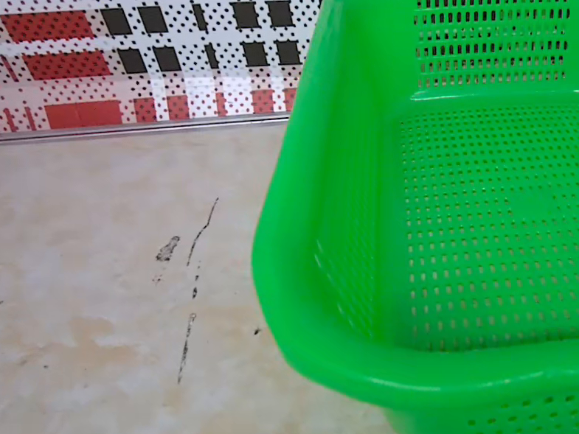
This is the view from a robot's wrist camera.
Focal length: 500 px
Question: How far would I have to move to get from pixel (17, 316) to pixel (413, 373) in a straight line in cm?
Answer: Looks like 26.9 centimeters.

Question: Depth of pixel (413, 373) from the viewer in cm?
Answer: Approximately 11.7 centimeters.

Question: What depth does the camera see pixel (466, 363) at in cm?
Answer: Roughly 11.5 centimeters.

Question: How far does pixel (74, 138) lie from the point of view of this shot in cm?
Answer: Roughly 49.1 centimeters.

Question: What distance is pixel (328, 256) from the camera at in cm?
Answer: 18.5 centimeters.

Question: What's the distance to pixel (17, 316) from the camera position in cm?
Answer: Looks like 32.7 centimeters.

Question: ok so pixel (96, 354) and pixel (146, 253), which one is further away from the camera in this shot
Answer: The farther one is pixel (146, 253).

Question: how far apart pixel (466, 363) and pixel (74, 138)
Use cm.
Answer: Around 44.0 centimeters, point to point.

